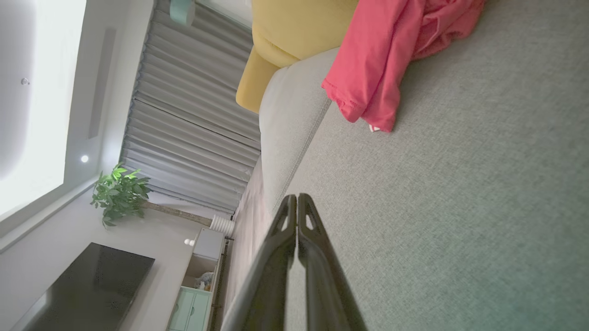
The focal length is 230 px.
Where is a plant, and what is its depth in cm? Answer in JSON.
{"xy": [119, 192], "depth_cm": 282.6}
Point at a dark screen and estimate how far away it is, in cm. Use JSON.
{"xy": [87, 285], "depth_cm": 208.5}
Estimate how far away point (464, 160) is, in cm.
14.1
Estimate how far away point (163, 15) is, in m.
2.93
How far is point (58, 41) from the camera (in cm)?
204.1
